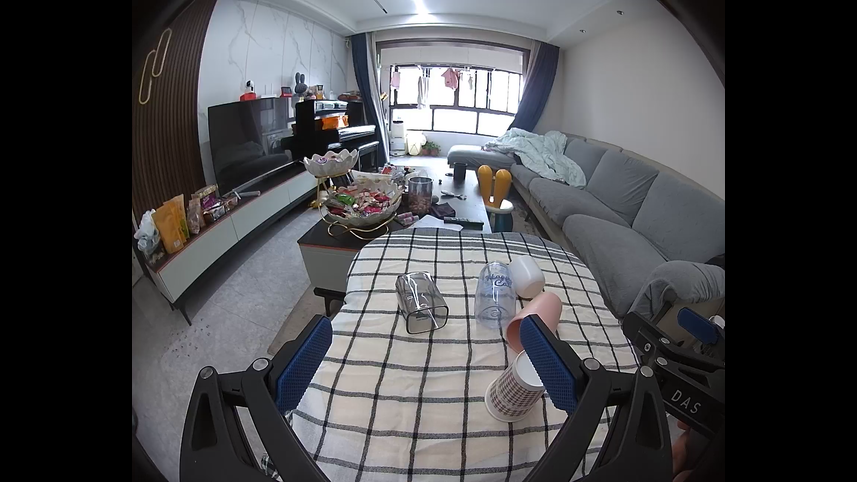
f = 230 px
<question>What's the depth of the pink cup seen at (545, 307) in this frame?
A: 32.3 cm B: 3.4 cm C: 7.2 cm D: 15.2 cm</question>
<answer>A</answer>
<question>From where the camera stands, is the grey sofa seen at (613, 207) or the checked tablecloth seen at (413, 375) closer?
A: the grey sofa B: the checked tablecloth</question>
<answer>B</answer>
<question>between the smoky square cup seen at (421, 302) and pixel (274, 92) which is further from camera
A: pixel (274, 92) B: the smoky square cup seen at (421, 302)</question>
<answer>A</answer>
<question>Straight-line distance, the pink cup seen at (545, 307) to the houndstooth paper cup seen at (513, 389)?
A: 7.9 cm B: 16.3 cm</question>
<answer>B</answer>
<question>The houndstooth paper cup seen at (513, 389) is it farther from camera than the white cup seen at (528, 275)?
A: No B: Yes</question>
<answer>A</answer>
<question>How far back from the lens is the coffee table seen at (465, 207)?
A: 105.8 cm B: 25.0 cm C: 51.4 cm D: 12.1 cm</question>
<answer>A</answer>
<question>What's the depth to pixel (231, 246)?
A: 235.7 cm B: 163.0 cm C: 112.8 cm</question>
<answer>C</answer>
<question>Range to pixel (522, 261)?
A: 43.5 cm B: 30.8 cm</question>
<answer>A</answer>
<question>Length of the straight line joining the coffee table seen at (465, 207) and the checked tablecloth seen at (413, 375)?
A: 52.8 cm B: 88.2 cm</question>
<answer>B</answer>
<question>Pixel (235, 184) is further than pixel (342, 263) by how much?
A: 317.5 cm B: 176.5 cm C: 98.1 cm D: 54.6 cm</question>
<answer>D</answer>
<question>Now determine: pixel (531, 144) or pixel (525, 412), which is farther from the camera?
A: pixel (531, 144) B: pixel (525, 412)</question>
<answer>A</answer>
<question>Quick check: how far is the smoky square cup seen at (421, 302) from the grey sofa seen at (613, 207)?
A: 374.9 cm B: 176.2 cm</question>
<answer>B</answer>
